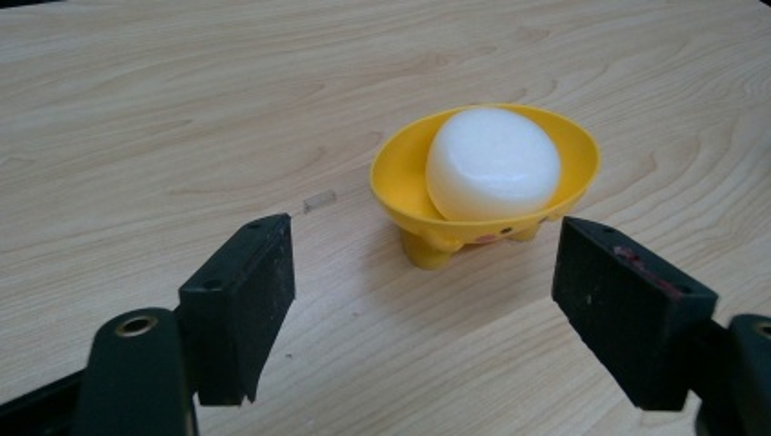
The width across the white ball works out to 6.4 centimetres.
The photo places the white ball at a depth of 18.8 centimetres.
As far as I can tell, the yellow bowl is 18.6 centimetres from the camera.
